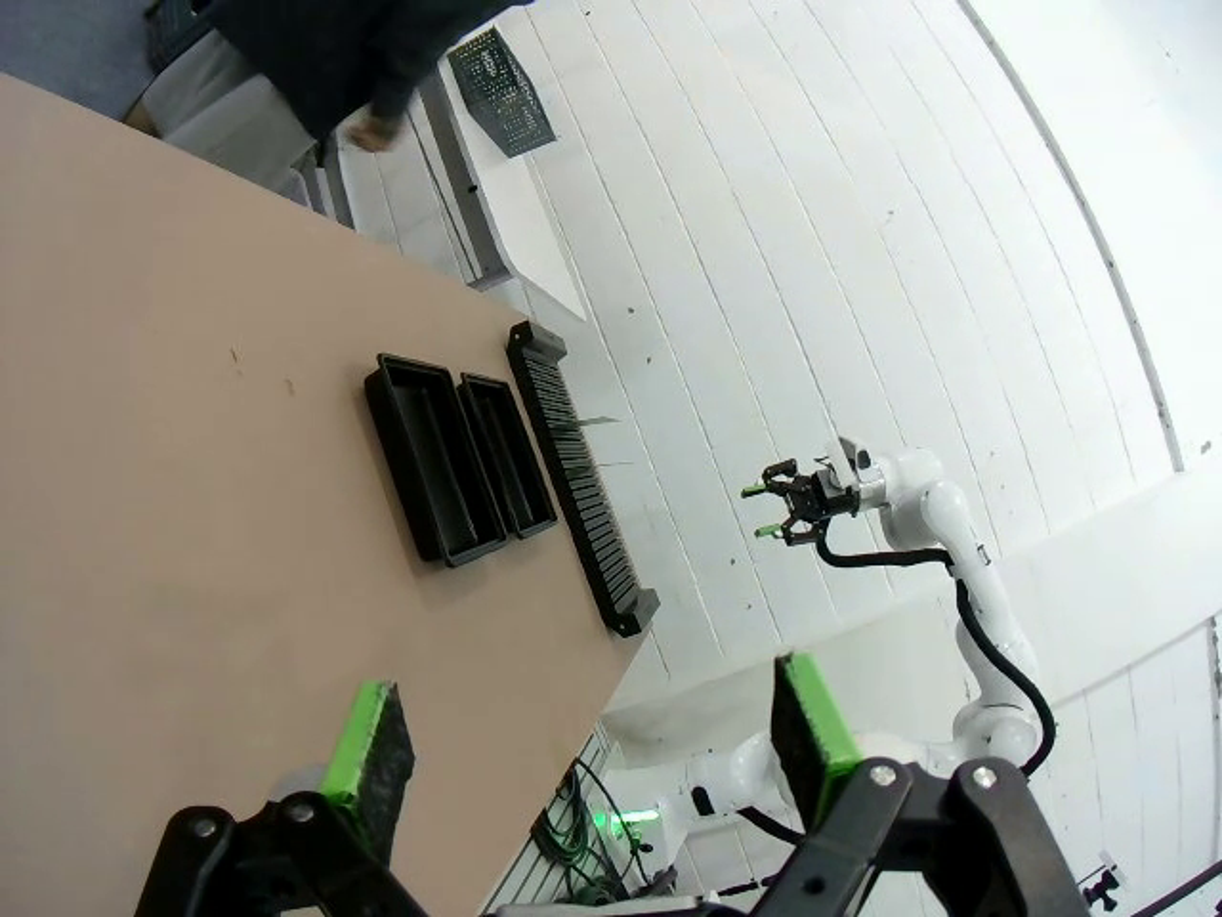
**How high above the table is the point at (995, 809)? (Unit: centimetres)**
It's 30.4 cm up.

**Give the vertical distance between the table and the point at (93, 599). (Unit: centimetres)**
It's 0.0 cm up.

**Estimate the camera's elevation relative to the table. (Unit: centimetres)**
The camera is at 28.9 cm.

